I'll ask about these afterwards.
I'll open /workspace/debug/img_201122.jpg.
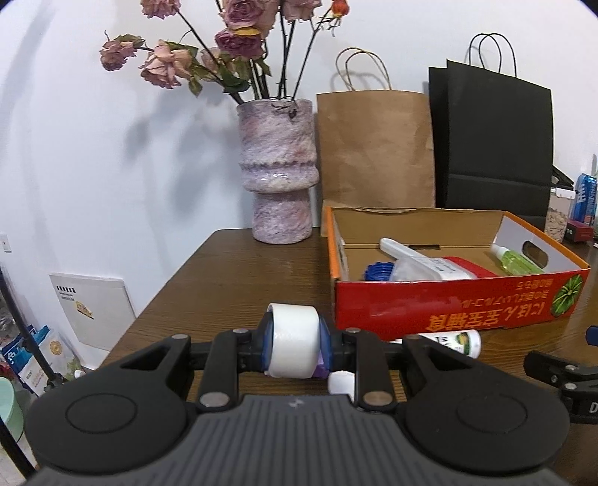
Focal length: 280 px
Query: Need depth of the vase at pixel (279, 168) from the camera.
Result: The vase at pixel (279, 168) sits about 16.5 in away.
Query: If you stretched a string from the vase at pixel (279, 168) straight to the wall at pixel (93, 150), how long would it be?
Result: Estimated: 21.5 in.
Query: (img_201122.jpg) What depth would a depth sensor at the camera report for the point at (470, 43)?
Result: The camera is 14.9 in from the point at (470, 43).
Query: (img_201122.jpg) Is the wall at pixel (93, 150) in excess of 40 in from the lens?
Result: No.
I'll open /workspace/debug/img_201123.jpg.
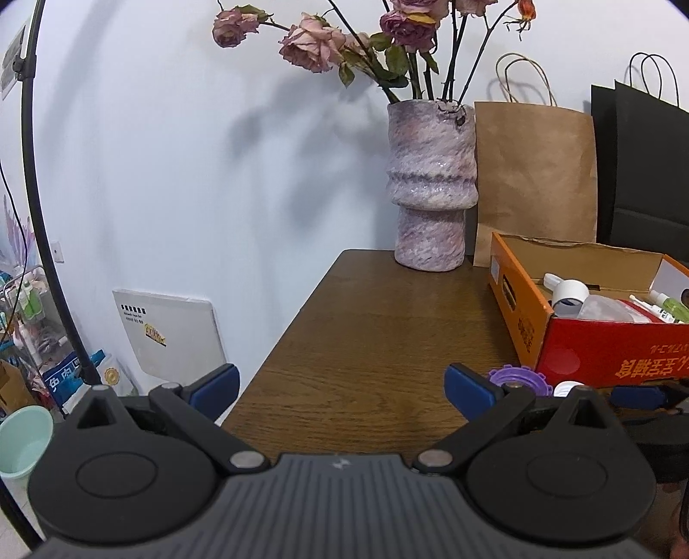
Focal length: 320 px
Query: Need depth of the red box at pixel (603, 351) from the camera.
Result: Its depth is about 7.5 in.
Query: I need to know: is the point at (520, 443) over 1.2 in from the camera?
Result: Yes.
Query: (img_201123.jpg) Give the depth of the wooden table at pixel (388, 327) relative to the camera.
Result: Roughly 13.2 in from the viewpoint.
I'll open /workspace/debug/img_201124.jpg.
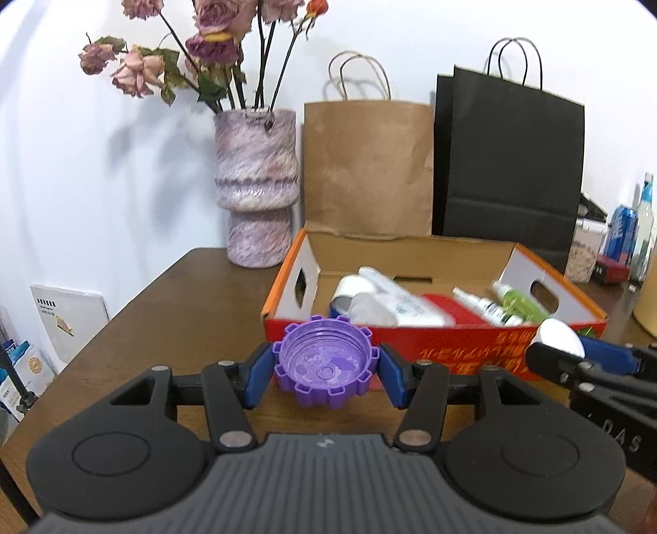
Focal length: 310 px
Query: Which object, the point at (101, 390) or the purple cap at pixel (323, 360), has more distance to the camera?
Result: Probably the point at (101, 390).
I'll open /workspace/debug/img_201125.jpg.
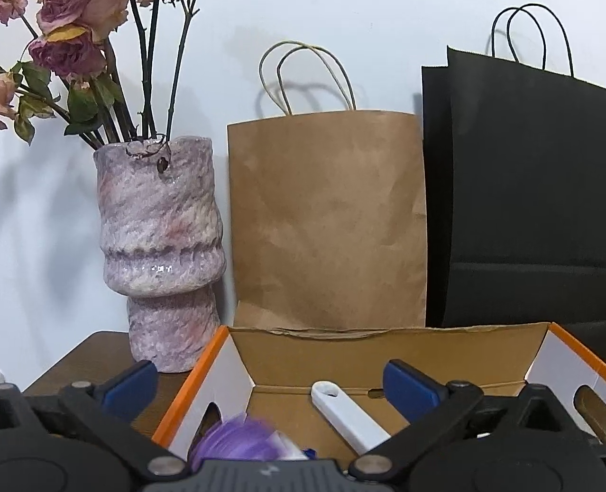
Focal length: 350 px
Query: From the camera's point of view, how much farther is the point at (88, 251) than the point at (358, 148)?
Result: The gap is 4.3 in.
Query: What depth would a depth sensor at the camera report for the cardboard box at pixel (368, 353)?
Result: 12.2 in or so.
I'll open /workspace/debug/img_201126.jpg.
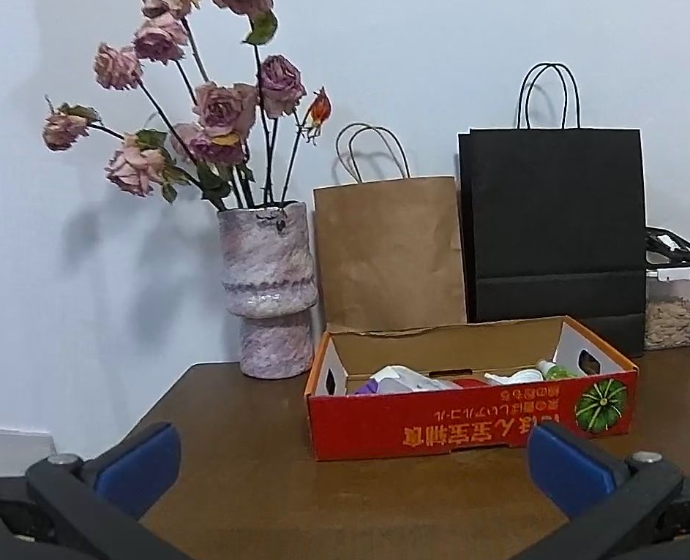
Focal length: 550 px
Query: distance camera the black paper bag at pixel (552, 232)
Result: About 28.0 in.
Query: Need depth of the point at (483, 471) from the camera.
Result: It's about 18.6 in away.
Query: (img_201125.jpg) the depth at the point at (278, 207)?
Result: Maybe 14.3 in.
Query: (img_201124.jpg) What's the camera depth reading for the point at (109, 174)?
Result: Approximately 21.4 in.
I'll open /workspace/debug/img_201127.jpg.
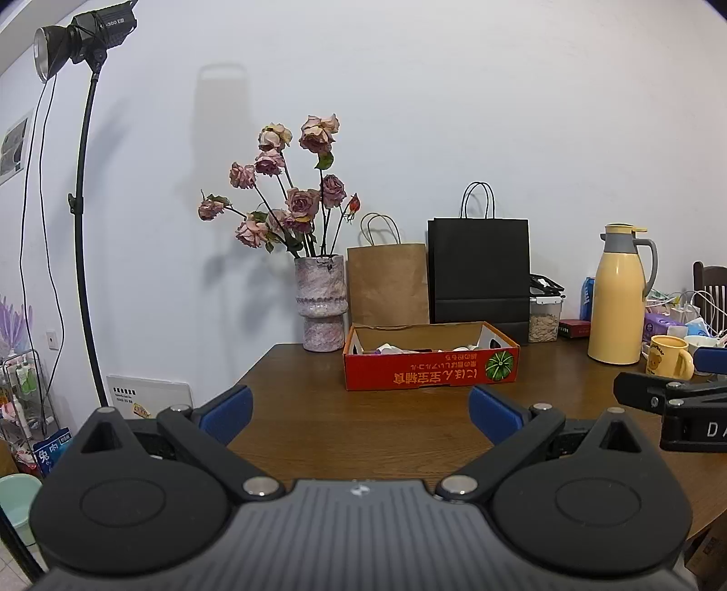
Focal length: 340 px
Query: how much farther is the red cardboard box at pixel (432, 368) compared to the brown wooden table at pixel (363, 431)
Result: By about 5.2 in.
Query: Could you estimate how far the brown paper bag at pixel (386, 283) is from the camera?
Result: 34.6 in.
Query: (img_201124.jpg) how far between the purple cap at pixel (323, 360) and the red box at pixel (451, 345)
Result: ~4.8 in
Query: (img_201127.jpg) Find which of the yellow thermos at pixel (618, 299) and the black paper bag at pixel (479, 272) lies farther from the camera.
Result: Probably the black paper bag.
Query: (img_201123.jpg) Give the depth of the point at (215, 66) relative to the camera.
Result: 19.9 in, roughly.
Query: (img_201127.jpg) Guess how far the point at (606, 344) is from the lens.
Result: About 24.5 in from the camera.
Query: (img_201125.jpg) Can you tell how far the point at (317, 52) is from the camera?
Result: Approximately 14.5 in.
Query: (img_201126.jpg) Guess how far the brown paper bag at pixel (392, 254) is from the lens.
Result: It's roughly 30.5 in from the lens.
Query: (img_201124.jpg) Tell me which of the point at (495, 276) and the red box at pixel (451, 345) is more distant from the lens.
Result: The point at (495, 276).
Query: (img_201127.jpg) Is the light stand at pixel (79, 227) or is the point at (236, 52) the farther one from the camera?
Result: It's the point at (236, 52).
